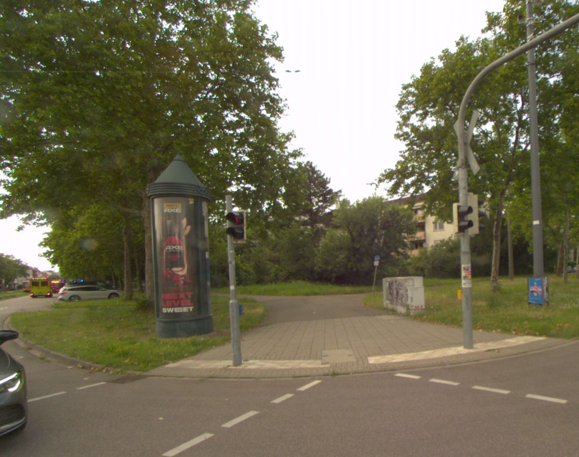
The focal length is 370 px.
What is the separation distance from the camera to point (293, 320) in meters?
15.3

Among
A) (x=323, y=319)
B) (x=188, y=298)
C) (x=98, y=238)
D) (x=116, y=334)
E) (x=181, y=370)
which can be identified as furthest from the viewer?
(x=98, y=238)

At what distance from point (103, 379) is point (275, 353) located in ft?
10.6

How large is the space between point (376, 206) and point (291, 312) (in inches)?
679

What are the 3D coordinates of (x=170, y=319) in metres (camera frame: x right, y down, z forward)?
(-3.17, 2.60, 11.33)

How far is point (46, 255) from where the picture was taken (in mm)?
58281

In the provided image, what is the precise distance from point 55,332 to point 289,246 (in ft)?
86.9

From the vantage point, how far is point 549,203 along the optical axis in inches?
722

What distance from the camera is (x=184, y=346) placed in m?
9.98

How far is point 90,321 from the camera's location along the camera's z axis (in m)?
16.8

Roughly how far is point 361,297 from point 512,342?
57.0ft

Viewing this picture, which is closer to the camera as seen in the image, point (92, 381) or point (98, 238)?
point (92, 381)

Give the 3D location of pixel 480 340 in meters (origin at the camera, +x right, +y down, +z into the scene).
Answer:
(4.55, 2.63, 7.87)

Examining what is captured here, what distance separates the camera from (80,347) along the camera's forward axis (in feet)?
36.3

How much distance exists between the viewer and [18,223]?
24.3 metres

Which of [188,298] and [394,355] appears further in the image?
[188,298]

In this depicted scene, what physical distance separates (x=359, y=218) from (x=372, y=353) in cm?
2441

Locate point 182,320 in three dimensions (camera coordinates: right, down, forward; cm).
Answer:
(-285, 262, 1128)

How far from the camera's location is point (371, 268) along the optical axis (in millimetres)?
32456

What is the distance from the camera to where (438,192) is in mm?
16314

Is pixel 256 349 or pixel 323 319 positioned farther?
pixel 323 319

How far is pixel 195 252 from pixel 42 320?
36.5 feet

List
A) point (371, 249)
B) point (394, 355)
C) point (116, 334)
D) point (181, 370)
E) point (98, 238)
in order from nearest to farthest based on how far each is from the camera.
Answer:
point (394, 355)
point (181, 370)
point (116, 334)
point (371, 249)
point (98, 238)
